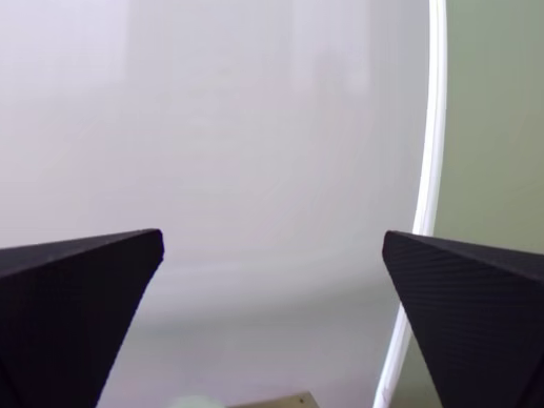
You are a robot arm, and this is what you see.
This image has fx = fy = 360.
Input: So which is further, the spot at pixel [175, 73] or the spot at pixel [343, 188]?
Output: the spot at pixel [343, 188]
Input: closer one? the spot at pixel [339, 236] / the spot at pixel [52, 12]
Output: the spot at pixel [52, 12]
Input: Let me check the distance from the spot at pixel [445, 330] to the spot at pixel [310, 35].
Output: 49.0 cm
